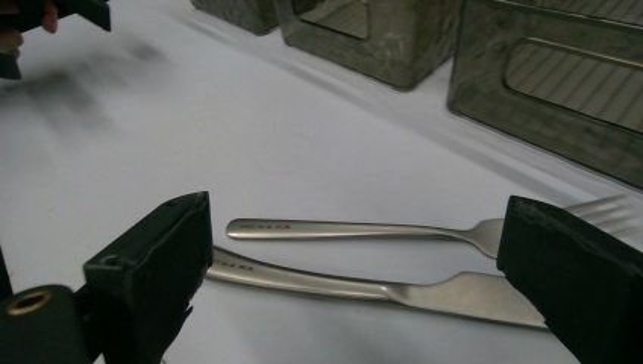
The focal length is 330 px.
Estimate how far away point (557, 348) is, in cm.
12.9
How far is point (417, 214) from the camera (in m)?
0.178
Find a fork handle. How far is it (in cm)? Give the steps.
Location: (246, 229)
Edge pixels: (228, 229), (442, 229)
Apparent size = 442 - 228 = 214 px
True size ~ 11.5 cm
Distance = focal length * true size / apparent size = 330 * 11.5 / 214 = 17.7 cm
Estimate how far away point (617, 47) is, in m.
0.138
